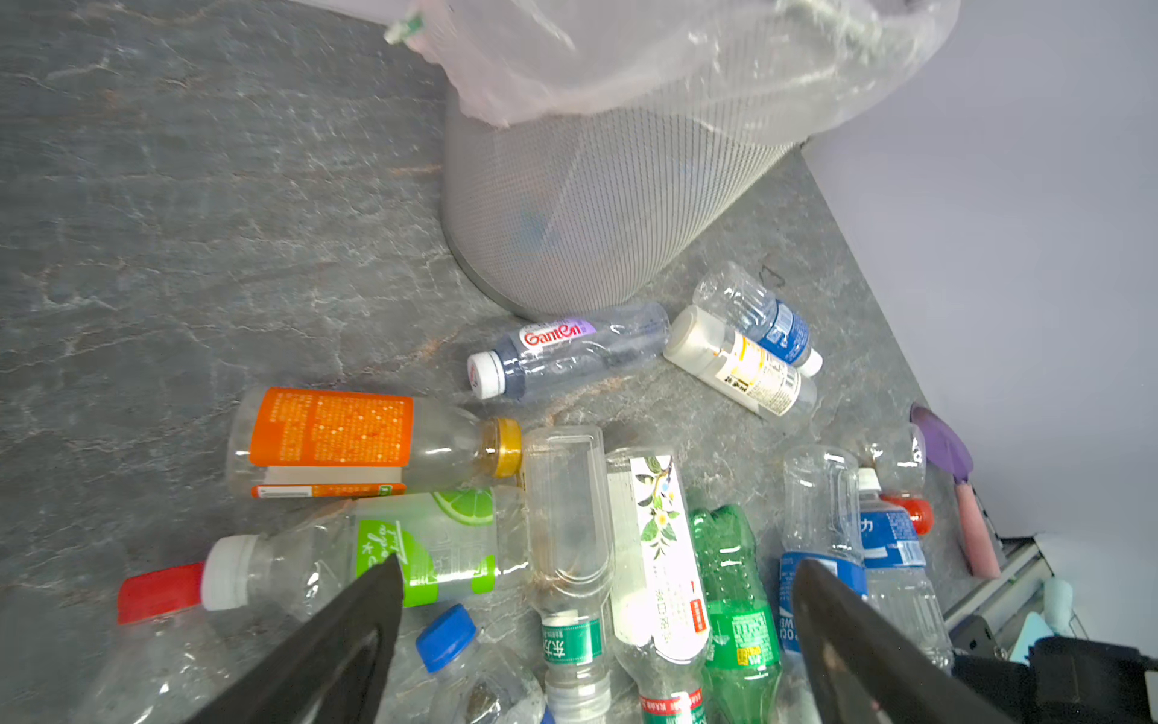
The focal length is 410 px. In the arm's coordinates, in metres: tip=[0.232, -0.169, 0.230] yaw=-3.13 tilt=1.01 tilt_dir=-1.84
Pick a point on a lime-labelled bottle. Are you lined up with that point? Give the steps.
Lime-labelled bottle: pixel (456, 536)
Going straight down, the gripper lands at: (459, 590)
Gap right in the image ~ -0.007 m
Gap up in the image ~ 0.026 m
Image right, in the arm's axes = (cos(yaw), sin(yaw)) = (cos(-3.13), sin(-3.13)) = (-1.000, -0.012)
Image up, in the arm's axes = (-sin(yaw), cos(yaw)) = (0.012, -1.000)
Move = gap right * image right + gap up * image up = -0.007 * (-1.000, -0.012) + 0.026 * (0.012, -1.000) = (0.007, -0.026) m
Target = tip + move = (0.232, -0.169) + (0.007, -0.026) = (0.239, -0.195) m
Length of the move = sqrt(0.007**2 + (-0.026)**2) = 0.027 m
Lined up (within 0.02 m)? 0.027 >= 0.02, so no
